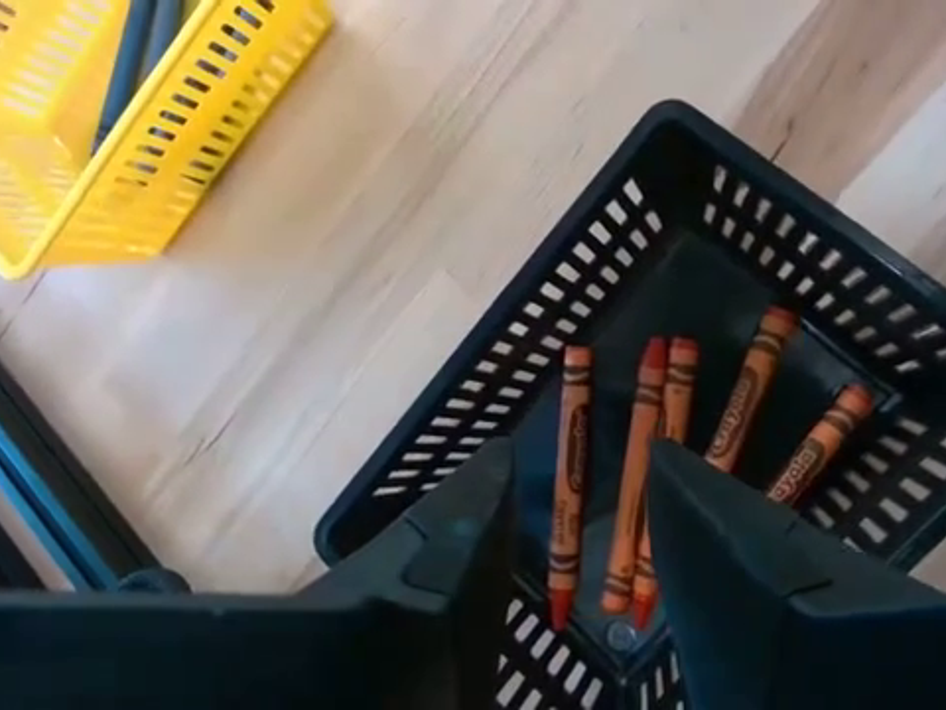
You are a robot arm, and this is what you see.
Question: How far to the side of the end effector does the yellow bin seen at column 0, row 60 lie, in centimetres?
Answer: left by 22.3 cm

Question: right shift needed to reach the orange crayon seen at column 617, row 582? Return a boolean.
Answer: true

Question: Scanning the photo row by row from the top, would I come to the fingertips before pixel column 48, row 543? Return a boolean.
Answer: true

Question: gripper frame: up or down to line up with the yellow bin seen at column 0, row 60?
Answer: up

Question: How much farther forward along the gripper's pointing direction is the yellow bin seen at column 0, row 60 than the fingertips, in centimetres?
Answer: 18.2 cm

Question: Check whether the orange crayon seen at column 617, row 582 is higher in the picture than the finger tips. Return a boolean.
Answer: false

